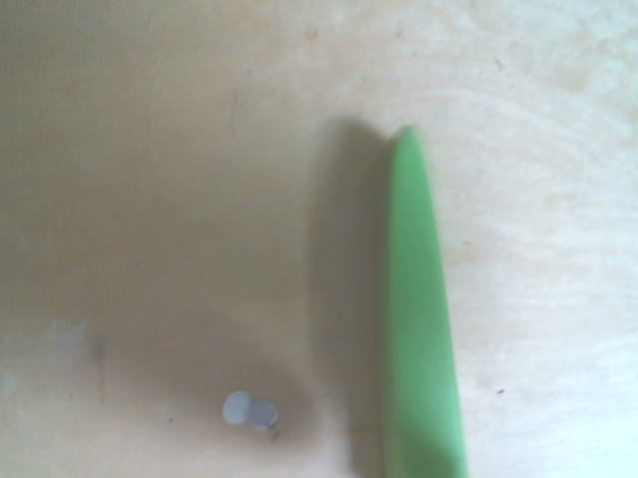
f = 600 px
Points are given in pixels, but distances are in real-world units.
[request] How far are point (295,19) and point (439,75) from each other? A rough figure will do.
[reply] 4 centimetres
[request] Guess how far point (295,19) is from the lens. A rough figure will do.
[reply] 13 centimetres
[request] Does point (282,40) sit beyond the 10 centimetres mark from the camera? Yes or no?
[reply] yes
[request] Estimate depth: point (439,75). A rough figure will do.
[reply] 14 centimetres
